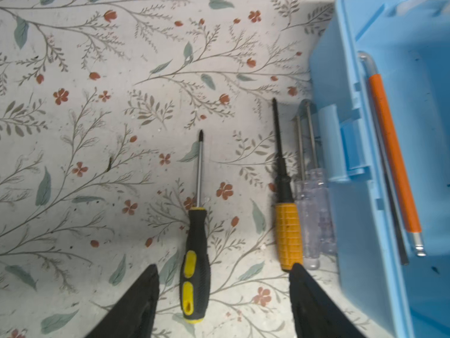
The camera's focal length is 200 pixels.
1. Poking the light-blue box at [354, 205] so it moves toward the image's vertical centre line: left or right side?
A. left B. right
B
2. Printed on a clear overhead transparency and flipped over, which side of the orange-handled screwdriver at [287, 230] would the black-and-yellow screwdriver at [195, 261] show up on, left or right?
A. right B. left
A
3. From the camera's point of view, which way should the gripper move to get away from the orange-handled screwdriver at [287, 230], left or right?
A. right B. left
B
4. If you cropped inward from the left edge of this photo, which would be cut off first, the black-and-yellow screwdriver at [195, 261] or the orange hex key at [394, 156]?
A. the orange hex key B. the black-and-yellow screwdriver
B
